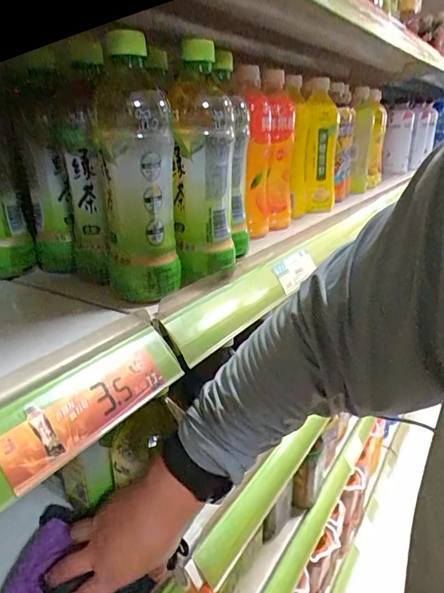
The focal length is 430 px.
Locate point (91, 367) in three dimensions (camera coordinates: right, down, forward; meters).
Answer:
(-0.090, 0.049, 0.297)

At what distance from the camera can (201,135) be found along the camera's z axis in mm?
390

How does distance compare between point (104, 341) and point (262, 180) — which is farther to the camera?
point (262, 180)

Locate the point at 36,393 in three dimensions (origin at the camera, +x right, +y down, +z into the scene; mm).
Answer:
(-114, 60, 264)

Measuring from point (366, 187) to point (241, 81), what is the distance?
542 mm

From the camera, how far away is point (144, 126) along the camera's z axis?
1.123ft

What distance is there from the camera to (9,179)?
463 millimetres

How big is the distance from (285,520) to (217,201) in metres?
0.72

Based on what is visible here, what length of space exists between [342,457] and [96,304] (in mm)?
851

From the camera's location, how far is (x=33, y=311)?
39.6cm

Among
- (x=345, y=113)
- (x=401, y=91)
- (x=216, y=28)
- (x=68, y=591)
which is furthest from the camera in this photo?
(x=401, y=91)

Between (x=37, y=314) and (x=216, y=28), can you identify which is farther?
(x=216, y=28)

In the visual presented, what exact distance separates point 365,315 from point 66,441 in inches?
8.46

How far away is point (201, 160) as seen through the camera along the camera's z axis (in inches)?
15.45

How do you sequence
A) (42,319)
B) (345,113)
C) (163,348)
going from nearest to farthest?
(163,348), (42,319), (345,113)

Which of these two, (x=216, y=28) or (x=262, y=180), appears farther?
(x=262, y=180)

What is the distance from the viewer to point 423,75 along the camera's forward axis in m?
1.54

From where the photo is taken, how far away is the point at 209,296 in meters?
0.41

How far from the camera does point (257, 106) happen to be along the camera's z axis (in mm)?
585

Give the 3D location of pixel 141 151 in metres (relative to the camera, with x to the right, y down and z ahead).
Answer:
(-0.065, -0.116, 0.345)

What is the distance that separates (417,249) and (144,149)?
0.720 ft

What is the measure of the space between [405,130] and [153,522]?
141.6 centimetres

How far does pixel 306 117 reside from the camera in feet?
2.39
